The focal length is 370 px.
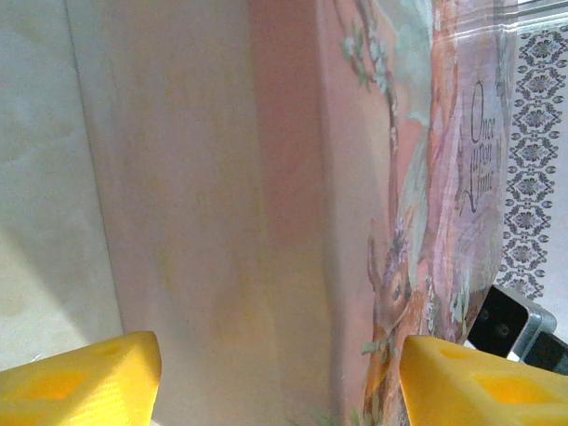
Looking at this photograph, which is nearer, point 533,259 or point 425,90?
point 425,90

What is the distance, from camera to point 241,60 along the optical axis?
0.245 feet

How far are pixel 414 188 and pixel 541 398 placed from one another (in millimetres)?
56

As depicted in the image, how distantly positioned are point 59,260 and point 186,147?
0.06 meters

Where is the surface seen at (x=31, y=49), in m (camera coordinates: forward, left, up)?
(0.098, 0.069, 0.045)

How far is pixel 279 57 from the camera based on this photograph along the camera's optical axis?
69mm

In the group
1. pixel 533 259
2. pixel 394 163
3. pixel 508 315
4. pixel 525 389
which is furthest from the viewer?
pixel 533 259

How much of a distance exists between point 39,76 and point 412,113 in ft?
0.34

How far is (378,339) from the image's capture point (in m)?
0.09

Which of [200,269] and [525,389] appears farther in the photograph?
[200,269]

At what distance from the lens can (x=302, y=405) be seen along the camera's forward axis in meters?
0.08

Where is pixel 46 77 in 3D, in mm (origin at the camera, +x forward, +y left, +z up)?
(102, 67, 38)

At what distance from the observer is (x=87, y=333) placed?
0.381 ft

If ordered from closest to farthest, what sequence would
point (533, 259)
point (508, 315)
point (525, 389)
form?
1. point (525, 389)
2. point (508, 315)
3. point (533, 259)

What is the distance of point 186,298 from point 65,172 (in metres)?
0.05

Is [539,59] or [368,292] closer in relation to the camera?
[368,292]

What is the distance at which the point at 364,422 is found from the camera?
0.09m

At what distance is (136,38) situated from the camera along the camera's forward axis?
9.5cm

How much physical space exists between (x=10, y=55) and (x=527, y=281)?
29.95 inches

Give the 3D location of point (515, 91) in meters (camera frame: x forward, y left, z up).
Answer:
(0.667, -0.419, 0.220)

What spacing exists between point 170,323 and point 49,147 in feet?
0.20

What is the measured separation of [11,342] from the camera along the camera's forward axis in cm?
9.9

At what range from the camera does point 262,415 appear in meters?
0.09
